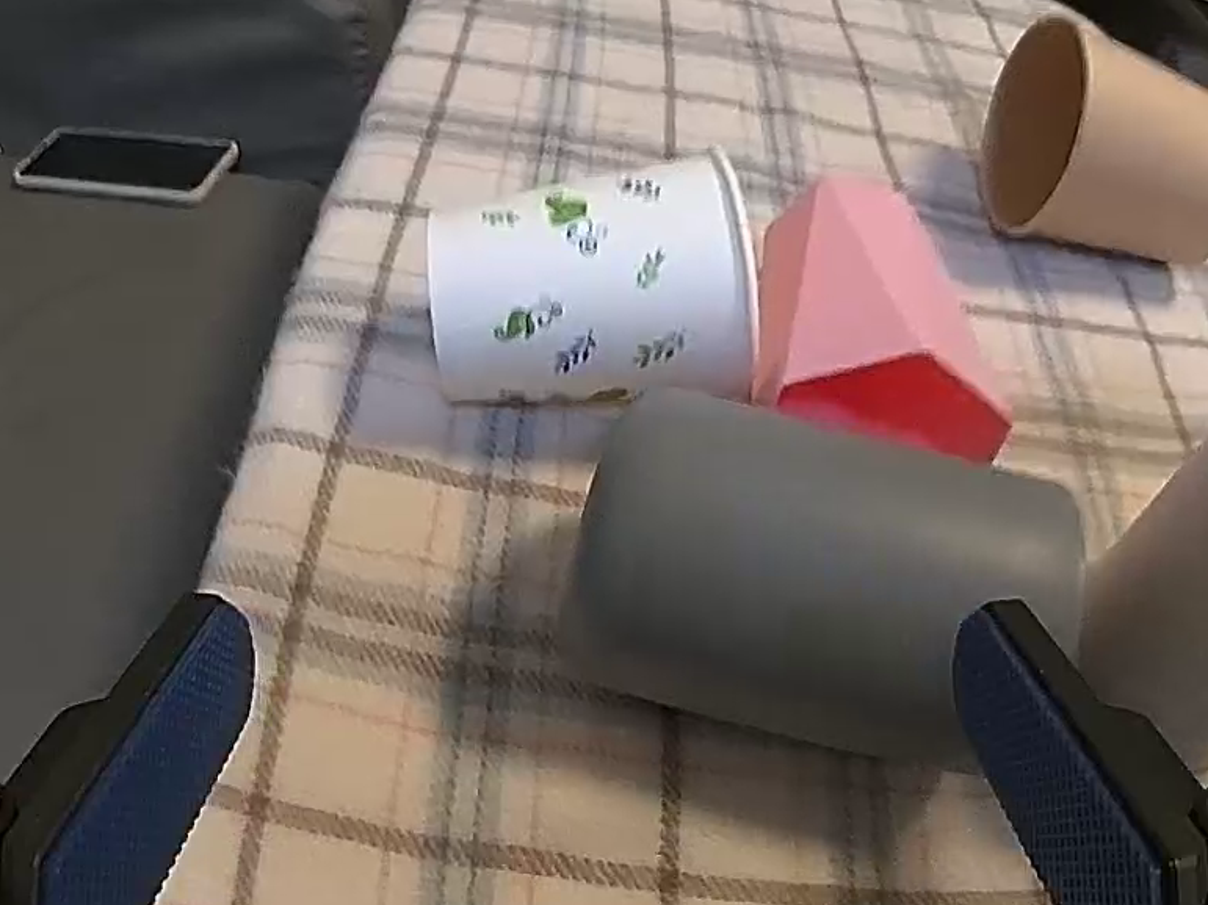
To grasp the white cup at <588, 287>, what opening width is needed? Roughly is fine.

2 inches.

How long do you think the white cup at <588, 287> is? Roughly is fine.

3 inches.

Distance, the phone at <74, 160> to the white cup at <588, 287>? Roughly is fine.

22 inches.

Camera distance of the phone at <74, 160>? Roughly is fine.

25 inches.

